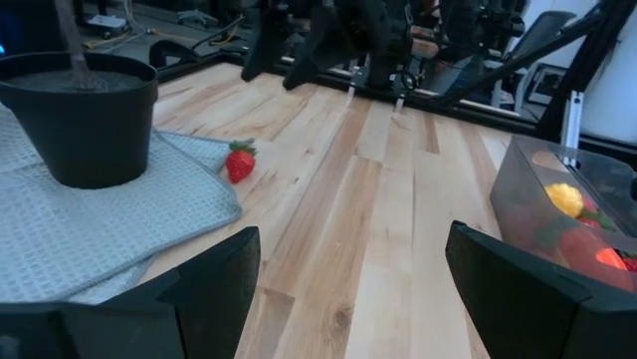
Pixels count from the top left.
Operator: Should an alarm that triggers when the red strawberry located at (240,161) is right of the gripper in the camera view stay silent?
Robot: Yes
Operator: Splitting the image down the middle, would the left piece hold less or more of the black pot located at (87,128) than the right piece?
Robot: More
